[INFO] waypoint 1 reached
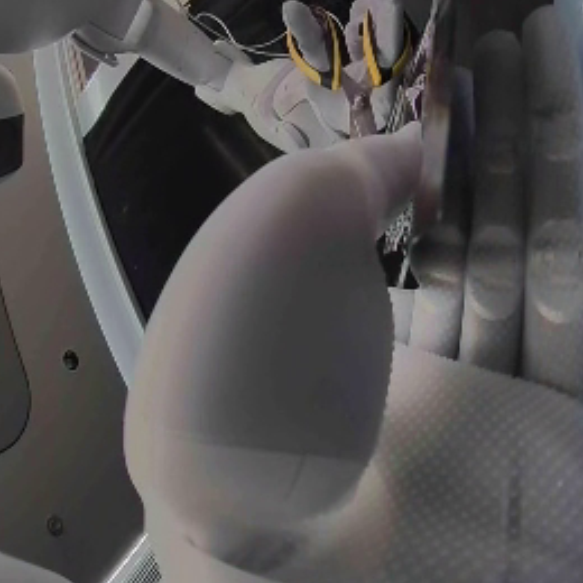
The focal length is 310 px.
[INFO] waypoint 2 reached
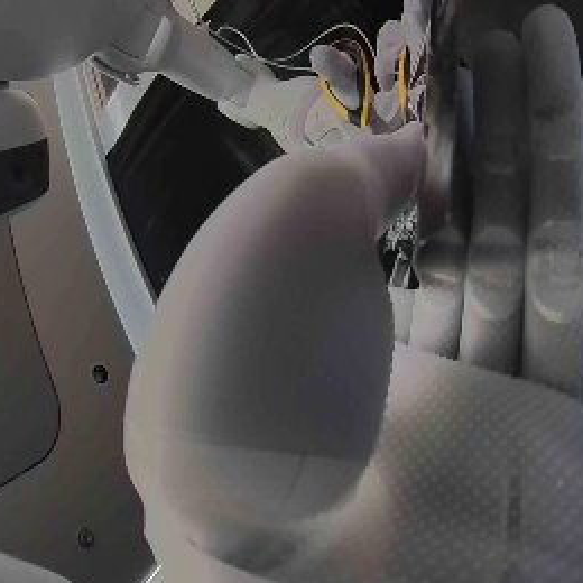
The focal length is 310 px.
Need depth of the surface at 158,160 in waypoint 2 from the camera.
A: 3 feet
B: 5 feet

B

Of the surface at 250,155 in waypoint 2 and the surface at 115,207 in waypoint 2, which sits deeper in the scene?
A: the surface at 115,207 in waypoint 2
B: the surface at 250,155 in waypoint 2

A

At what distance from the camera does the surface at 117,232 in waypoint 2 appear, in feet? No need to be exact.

6 feet

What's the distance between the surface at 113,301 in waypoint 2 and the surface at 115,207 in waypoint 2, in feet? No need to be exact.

2 feet

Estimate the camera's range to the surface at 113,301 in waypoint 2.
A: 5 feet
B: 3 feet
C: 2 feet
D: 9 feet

A

